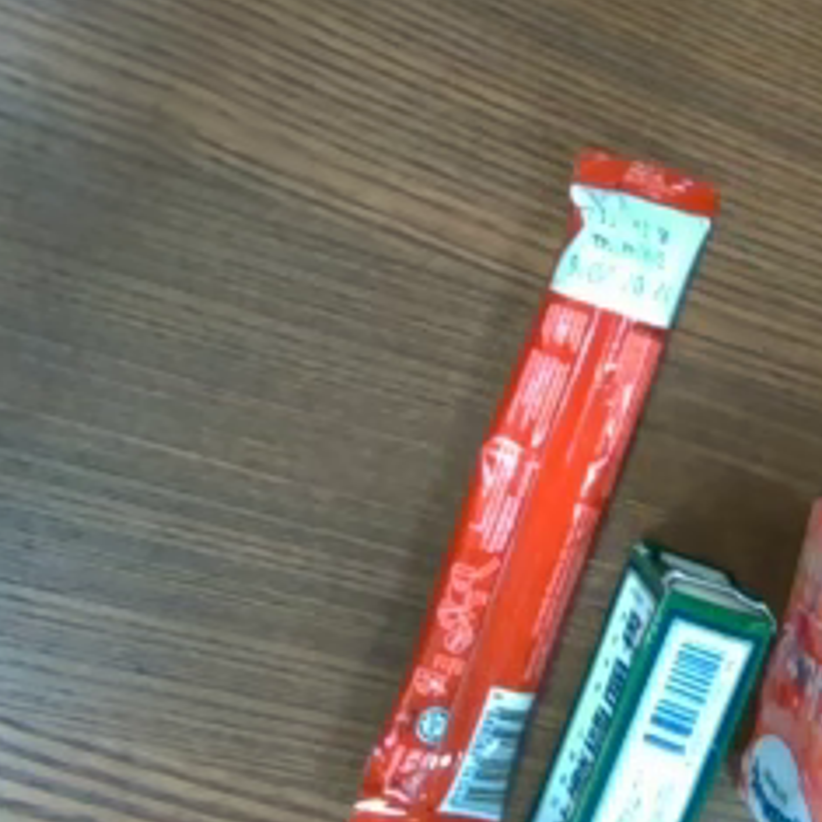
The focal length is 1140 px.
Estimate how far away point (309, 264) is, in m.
0.23
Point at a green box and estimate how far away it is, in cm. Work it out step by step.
Location: (673, 673)
Edge pixels: (559, 748), (702, 804)
Size in pixels = √((702 − 559)² + (804 − 748)²) = 154 px
Physical size ≈ 3.2 cm
Depth = focal length × physical size / size in pixels = 1140 × 3.2 / 154 = 23.7 cm
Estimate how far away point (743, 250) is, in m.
0.25
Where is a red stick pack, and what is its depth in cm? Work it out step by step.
Location: (442, 760)
Edge pixels: (471, 489), (593, 532)
Size in pixels = √((593 − 471)² + (532 − 489)²) = 129 px
Physical size ≈ 2.8 cm
Depth = focal length × physical size / size in pixels = 1140 × 2.8 / 129 = 24.7 cm
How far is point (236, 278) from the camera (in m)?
0.23
